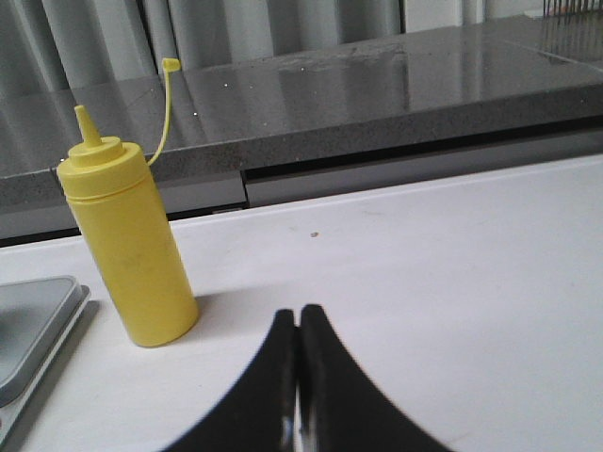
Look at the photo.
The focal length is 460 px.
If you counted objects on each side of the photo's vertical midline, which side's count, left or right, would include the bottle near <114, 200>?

left

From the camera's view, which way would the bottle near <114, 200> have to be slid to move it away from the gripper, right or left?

left

